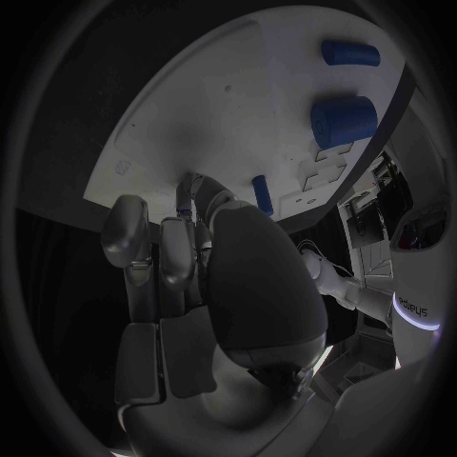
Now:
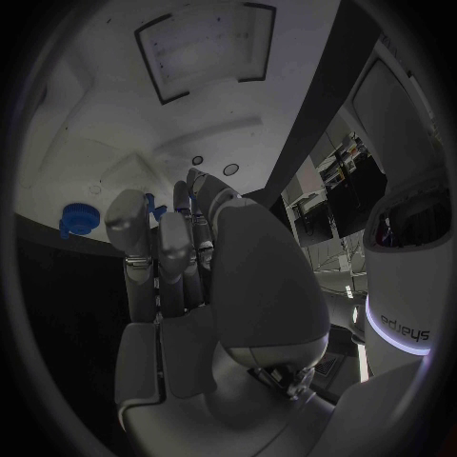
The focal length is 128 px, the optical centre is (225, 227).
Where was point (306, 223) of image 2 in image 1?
[358, 223]
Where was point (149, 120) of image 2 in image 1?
[287, 187]
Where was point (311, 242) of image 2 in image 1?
[363, 243]
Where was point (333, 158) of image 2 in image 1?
[381, 158]
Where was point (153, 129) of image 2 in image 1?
[286, 190]
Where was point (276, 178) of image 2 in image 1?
[334, 197]
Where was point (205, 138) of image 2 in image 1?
[306, 192]
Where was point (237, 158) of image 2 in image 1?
[316, 196]
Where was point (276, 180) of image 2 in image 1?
[333, 198]
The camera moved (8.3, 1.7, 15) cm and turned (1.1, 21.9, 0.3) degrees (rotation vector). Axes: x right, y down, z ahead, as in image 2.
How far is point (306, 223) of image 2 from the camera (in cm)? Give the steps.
Match in image 1: (358, 223)
Lens distortion: too large to triangulate
Depth by eye ~ 136.5 cm
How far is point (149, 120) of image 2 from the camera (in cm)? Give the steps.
Match in image 1: (287, 187)
Lens distortion: too large to triangulate
Depth by eye ~ 7.7 cm
